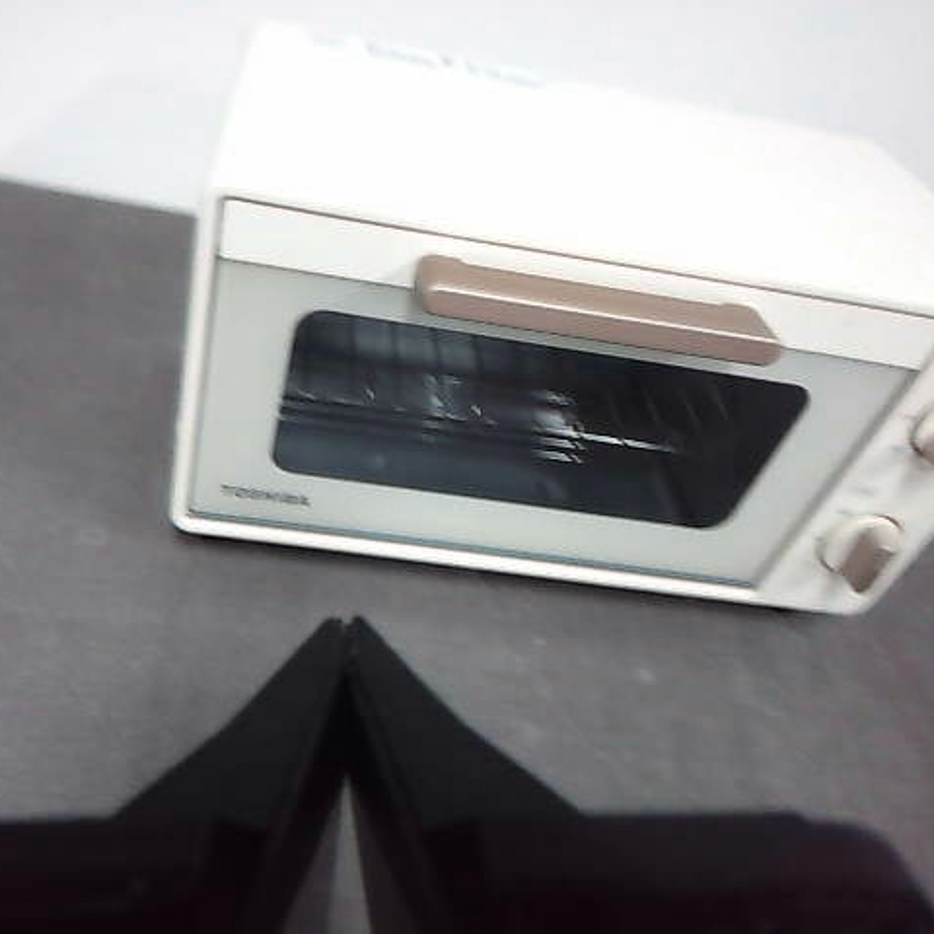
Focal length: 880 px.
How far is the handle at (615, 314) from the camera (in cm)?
31.8
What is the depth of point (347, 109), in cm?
38.6
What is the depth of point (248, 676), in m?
0.402
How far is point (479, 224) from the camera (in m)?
0.319
